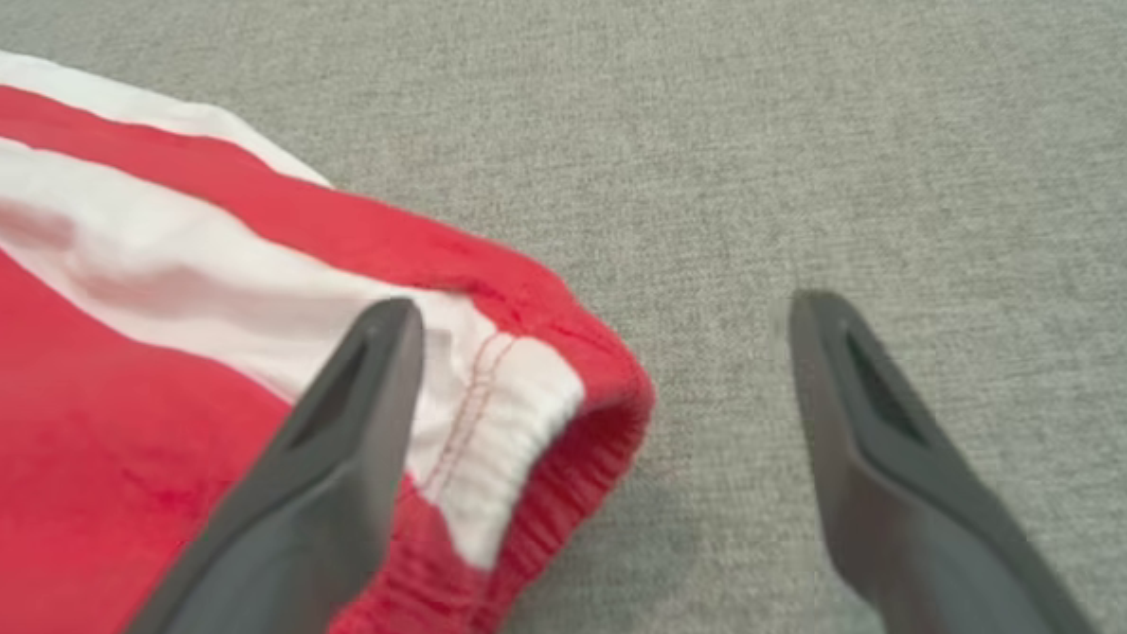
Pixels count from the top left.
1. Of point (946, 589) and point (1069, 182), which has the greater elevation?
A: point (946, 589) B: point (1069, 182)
A
